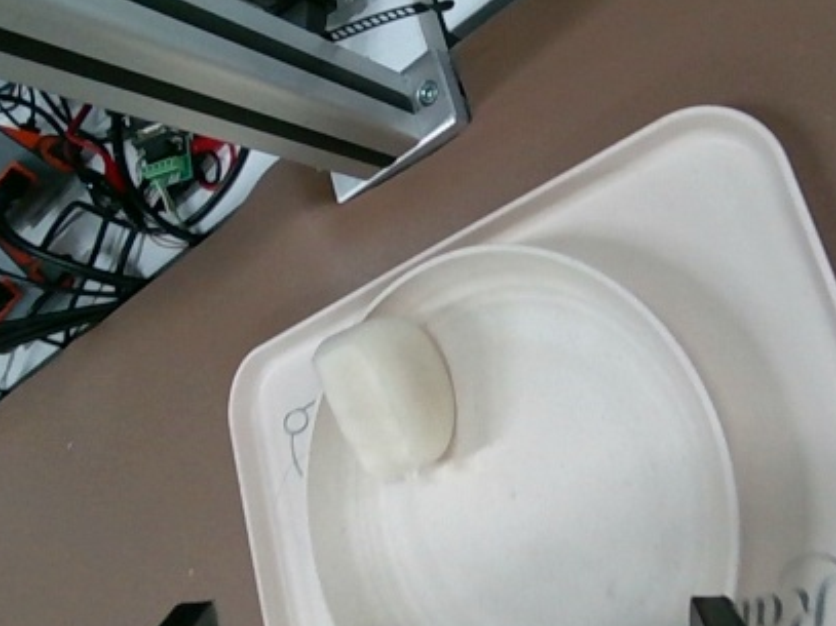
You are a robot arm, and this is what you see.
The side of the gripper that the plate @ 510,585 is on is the right.
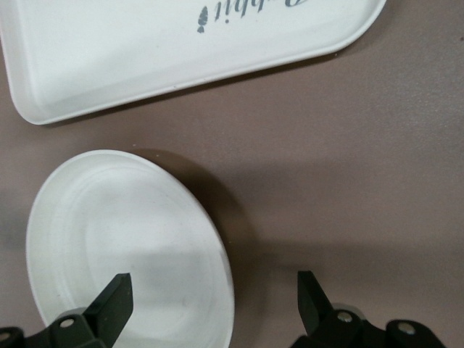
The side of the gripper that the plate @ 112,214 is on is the left.
